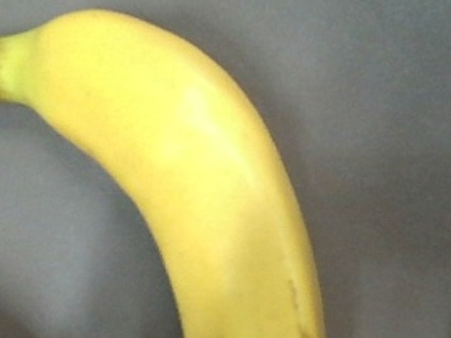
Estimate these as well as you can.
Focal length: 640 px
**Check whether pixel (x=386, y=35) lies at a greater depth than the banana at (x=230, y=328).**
Yep

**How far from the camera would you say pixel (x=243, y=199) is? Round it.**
Around 14 centimeters.

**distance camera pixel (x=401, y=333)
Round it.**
17 centimeters, roughly.

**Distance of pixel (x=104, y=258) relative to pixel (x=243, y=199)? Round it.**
Approximately 6 centimeters.

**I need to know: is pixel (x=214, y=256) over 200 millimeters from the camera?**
Nope

